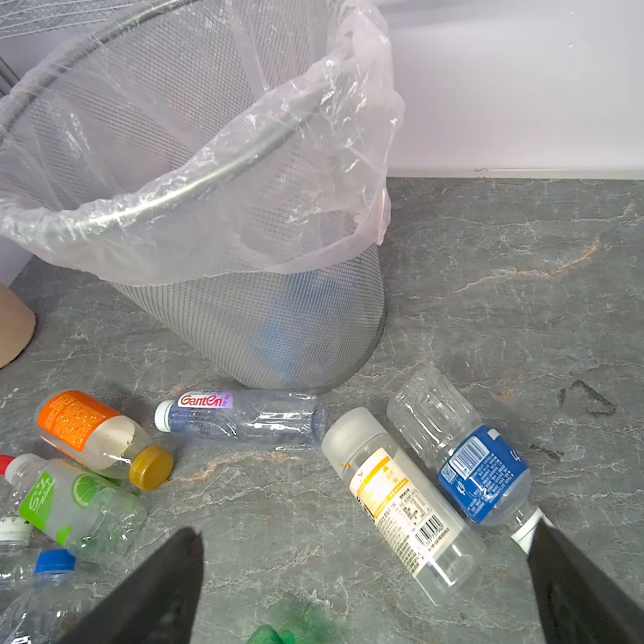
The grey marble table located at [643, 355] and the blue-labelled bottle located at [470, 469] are 22.1 cm apart.
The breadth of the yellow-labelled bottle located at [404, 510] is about 5.6 cm.
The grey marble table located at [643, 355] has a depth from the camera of 38.2 cm.
